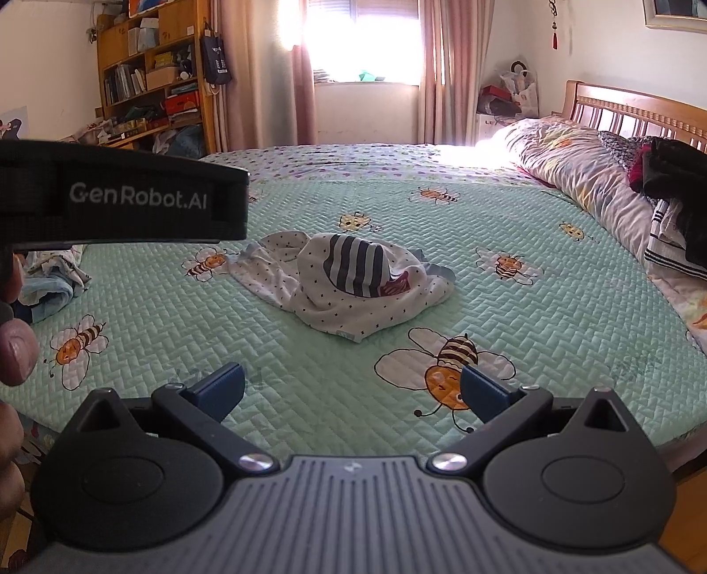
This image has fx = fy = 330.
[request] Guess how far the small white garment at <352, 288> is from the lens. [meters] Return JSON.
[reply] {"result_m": 0.469}
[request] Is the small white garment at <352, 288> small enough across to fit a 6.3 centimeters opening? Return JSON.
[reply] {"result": false}
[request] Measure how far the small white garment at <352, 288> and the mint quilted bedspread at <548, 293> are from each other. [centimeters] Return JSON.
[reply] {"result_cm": 34.1}
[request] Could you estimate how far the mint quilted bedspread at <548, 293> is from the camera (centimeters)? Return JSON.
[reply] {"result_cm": 50.3}
